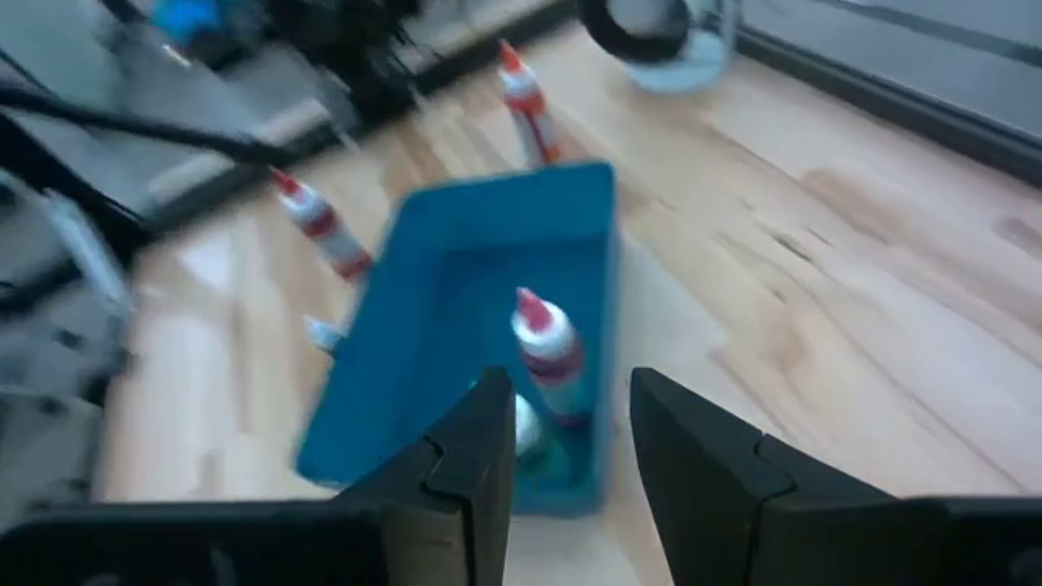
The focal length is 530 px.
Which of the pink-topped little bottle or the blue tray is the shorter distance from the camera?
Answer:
the pink-topped little bottle
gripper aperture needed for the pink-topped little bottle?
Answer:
about 0.032 meters
